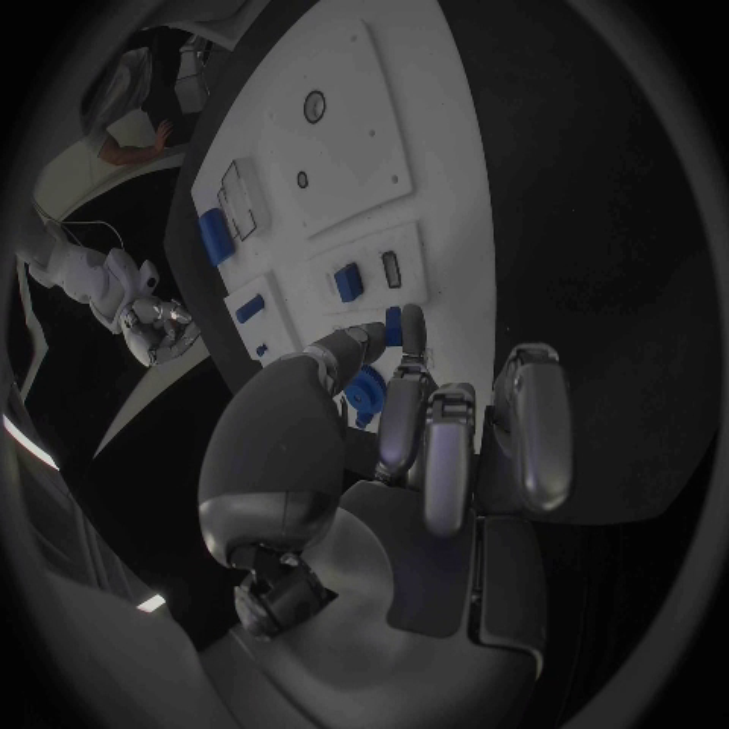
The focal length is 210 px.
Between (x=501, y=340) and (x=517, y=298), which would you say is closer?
(x=517, y=298)

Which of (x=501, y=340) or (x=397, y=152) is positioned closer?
(x=397, y=152)

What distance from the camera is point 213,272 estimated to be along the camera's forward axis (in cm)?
31.5

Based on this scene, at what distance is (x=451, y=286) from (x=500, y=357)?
0.223 ft

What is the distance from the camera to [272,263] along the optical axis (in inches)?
8.81

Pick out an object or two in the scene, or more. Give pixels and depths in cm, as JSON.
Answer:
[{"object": "board", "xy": [351, 152], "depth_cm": 11.8}]

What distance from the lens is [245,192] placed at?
16.4cm

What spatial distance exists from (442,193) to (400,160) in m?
0.033

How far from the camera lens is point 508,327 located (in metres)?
0.143

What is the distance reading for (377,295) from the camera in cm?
17.3

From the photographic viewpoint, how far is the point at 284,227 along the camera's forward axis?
188 mm

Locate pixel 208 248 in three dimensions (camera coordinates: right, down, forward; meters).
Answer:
(-0.222, -0.131, 0.219)

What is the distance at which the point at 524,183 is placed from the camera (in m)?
0.089

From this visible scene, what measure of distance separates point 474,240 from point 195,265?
20.58 inches

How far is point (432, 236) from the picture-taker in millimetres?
134

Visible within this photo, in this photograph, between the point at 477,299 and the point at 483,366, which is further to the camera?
the point at 483,366

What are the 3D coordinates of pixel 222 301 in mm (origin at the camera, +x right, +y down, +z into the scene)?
(-295, -105, 349)

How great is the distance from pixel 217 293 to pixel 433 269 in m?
0.411
